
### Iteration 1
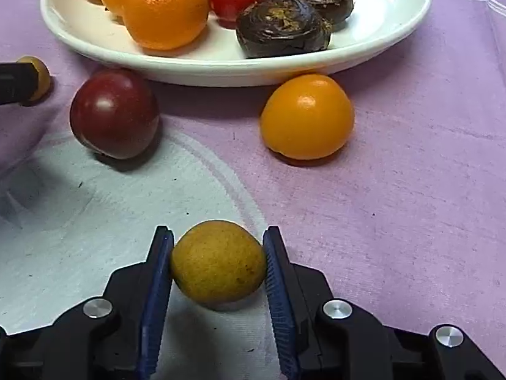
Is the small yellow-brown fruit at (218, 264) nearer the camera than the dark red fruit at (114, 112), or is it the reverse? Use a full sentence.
Checking the small yellow-brown fruit at (218, 264) against the dark red fruit at (114, 112), the one with less depth is the small yellow-brown fruit.


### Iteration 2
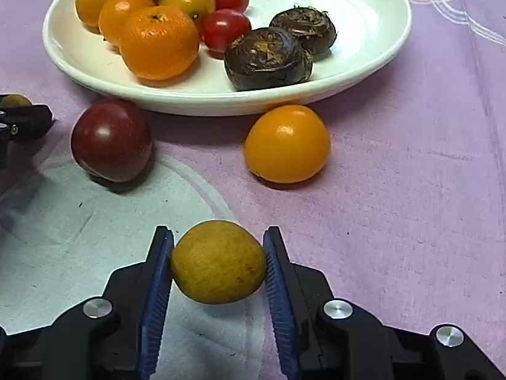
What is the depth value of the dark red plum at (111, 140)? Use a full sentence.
From the lens, the dark red plum at (111, 140) is about 159 mm away.

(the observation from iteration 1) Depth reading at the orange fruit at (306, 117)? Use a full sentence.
The z-distance from the camera to the orange fruit at (306, 117) is 142 mm.

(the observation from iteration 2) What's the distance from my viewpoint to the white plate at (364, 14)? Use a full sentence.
The white plate at (364, 14) has a depth from the camera of 255 mm.

